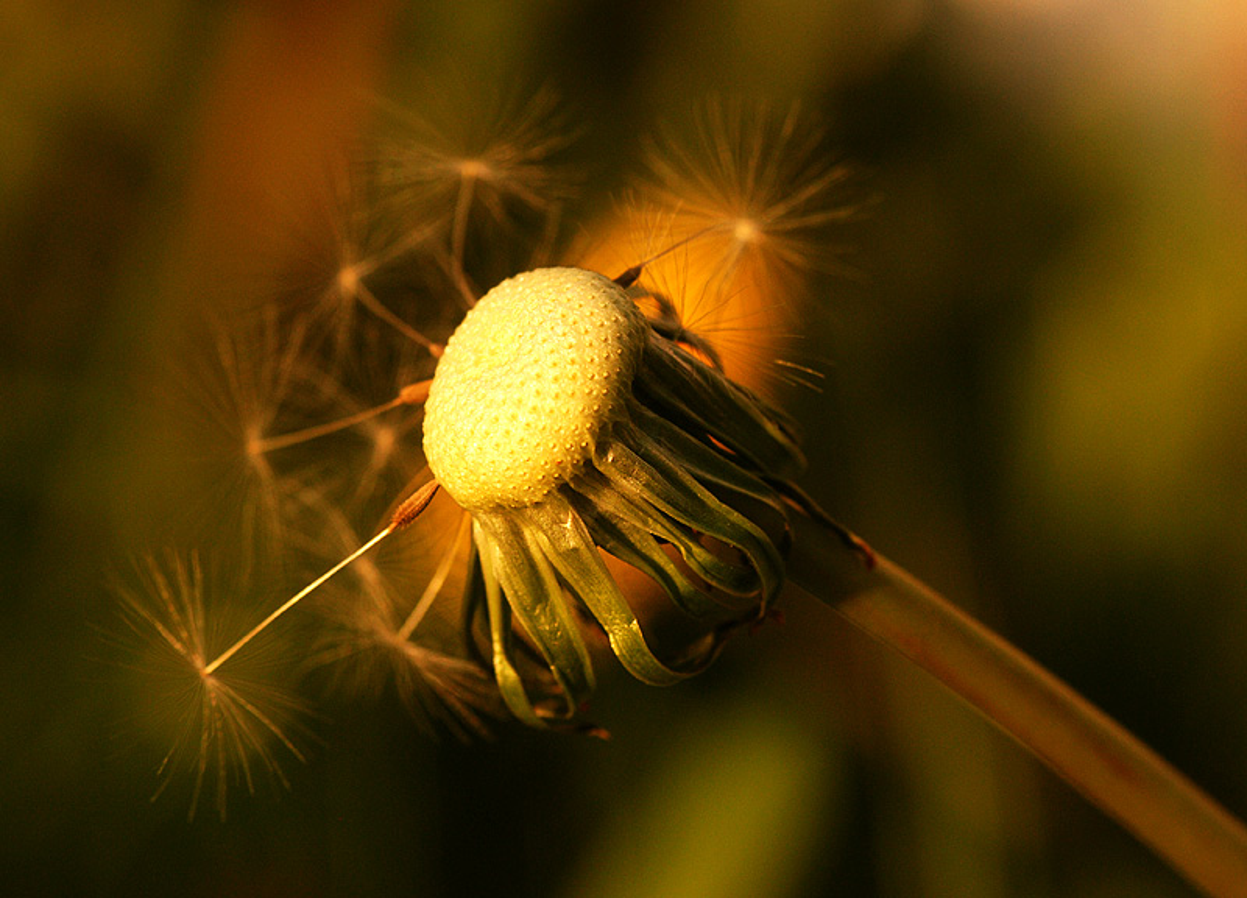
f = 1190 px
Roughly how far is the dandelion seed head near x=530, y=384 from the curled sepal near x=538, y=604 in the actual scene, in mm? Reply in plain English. ~11 mm
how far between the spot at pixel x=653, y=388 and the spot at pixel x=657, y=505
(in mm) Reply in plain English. The distance is about 6 mm.
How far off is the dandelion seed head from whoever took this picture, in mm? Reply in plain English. Somewhere near 53 mm.
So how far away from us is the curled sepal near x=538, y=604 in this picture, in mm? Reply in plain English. 56 mm.
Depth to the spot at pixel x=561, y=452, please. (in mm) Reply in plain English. Approximately 52 mm.
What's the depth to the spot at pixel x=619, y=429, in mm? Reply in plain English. Looks like 54 mm.
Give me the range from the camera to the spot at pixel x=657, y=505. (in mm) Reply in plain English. The camera is 53 mm from the spot at pixel x=657, y=505.
